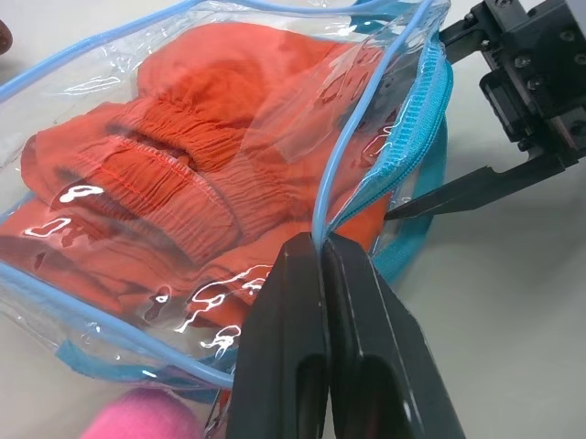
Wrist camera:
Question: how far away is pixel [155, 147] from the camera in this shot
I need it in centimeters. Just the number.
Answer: 17.9

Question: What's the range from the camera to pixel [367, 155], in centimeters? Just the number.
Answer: 12.0

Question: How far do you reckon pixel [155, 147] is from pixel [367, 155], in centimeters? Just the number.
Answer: 11.1

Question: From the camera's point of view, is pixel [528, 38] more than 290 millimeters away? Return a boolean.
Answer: false

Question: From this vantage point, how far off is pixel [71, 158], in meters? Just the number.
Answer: 0.165

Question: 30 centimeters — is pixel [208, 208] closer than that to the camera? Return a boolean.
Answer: true

